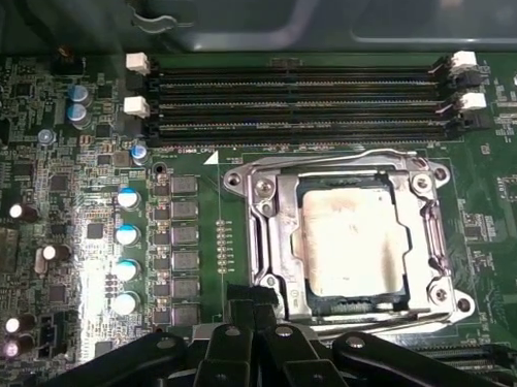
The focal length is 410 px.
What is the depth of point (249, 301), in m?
0.141
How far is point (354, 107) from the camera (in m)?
0.192
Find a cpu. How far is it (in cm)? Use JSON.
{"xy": [351, 240], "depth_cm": 17.0}
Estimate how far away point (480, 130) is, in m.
0.180
